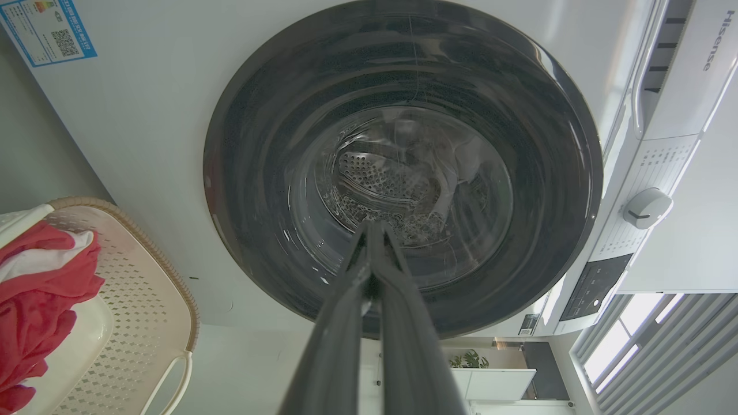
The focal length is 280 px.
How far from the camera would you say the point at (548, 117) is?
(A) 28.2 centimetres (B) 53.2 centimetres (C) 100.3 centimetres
(A) 28.2 centimetres
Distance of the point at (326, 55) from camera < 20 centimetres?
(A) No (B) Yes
(A) No
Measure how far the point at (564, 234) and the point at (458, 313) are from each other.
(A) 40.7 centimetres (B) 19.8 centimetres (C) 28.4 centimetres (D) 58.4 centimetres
(B) 19.8 centimetres
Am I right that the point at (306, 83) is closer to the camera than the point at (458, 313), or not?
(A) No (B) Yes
(B) Yes
